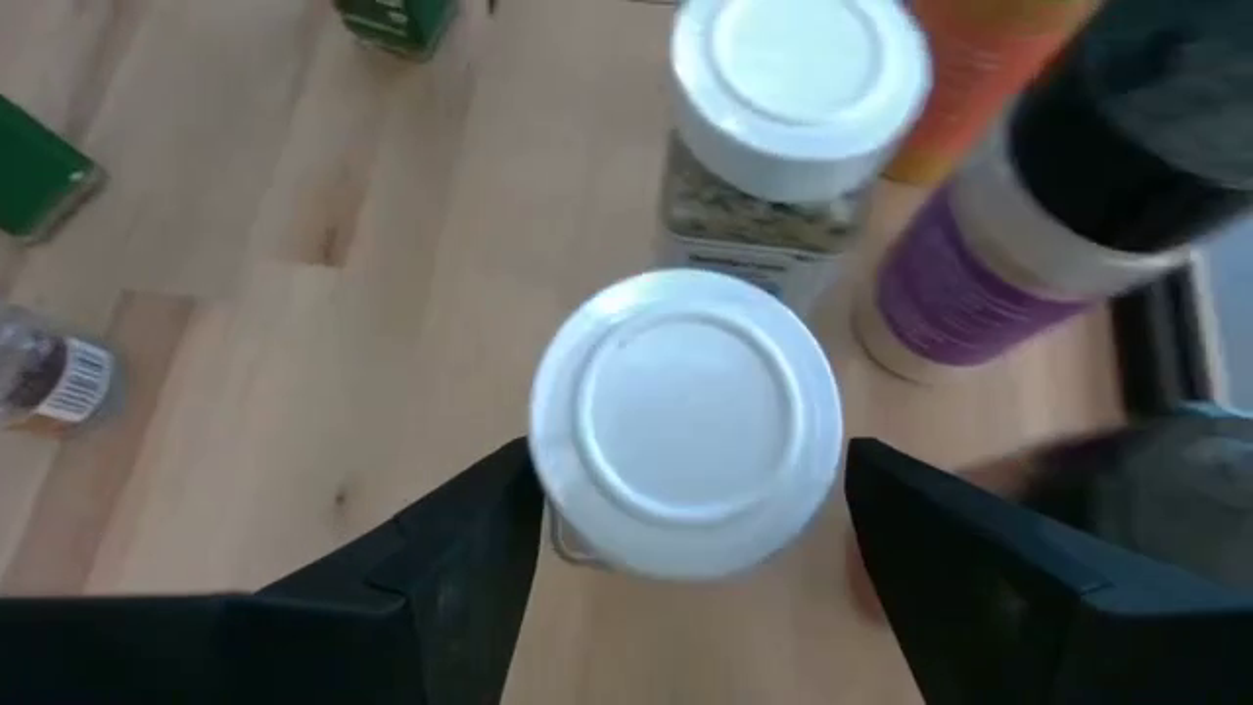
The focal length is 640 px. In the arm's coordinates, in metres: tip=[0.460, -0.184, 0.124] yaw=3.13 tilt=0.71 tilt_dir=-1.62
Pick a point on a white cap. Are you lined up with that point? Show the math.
White cap: pixel (690, 423)
Where the gripper would land if lowered straight down: (698, 463)
Error right in the picture ≈ -0.004 m
Error up in the picture ≈ 0.001 m
Picture right, in the arm's axes = (cos(yaw), sin(yaw)) = (cos(3.13), sin(3.13)) = (-1.000, 0.012)
Picture up, in the arm's axes = (-sin(yaw), cos(yaw)) = (-0.012, -1.000)
Move = error right × picture right + error up × picture up = -0.004 × (-1.000, 0.012) + 0.001 × (-0.012, -1.000) = (0.004, -0.001) m
New position = tip + move = (0.460, -0.184) + (0.004, -0.001) = (0.464, -0.185) m
Length of the move = √(0.004² + (-0.001)²) = 0.004 m
Lined up (within 0.02 m)? 0.004 < 0.02, so yes
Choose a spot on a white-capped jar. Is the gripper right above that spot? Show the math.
White-capped jar: pixel (803, 71)
Where the gripper would land if lowered straight down: (698, 463)
Error right in the picture ≈ 0.017 m
Error up in the picture ≈ 0.063 m
Picture right, in the arm's axes = (cos(yaw), sin(yaw)) = (cos(3.13), sin(3.13)) = (-1.000, 0.012)
Picture up, in the arm's axes = (-sin(yaw), cos(yaw)) = (-0.012, -1.000)
Move = error right × picture right + error up × picture up = 0.017 × (-1.000, 0.012) + 0.063 × (-0.012, -1.000) = (-0.018, -0.063) m
New position = tip + move = (0.460, -0.184) + (-0.018, -0.063) = (0.442, -0.247) m
Length of the move = √((-0.018)² + (-0.063)²) = 0.066 m
Lined up (within 0.02 m)? 0.066 ≥ 0.02, so no
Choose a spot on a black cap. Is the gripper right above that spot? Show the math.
Black cap: pixel (1132, 116)
Where the gripper would land if lowered straight down: (698, 463)
Error right in the picture ≈ 0.069 m
Error up in the picture ≈ 0.053 m
Picture right, in the arm's axes = (cos(yaw), sin(yaw)) = (cos(3.13), sin(3.13)) = (-1.000, 0.012)
Picture up, in the arm's axes = (-sin(yaw), cos(yaw)) = (-0.012, -1.000)
Move = error right × picture right + error up × picture up = 0.069 × (-1.000, 0.012) + 0.053 × (-0.012, -1.000) = (-0.070, -0.052) m
New position = tip + move = (0.460, -0.184) + (-0.070, -0.052) = (0.390, -0.236) m
Length of the move = √((-0.070)² + (-0.052)²) = 0.087 m
Lined up (within 0.02 m)? 0.087 ≥ 0.02, so no
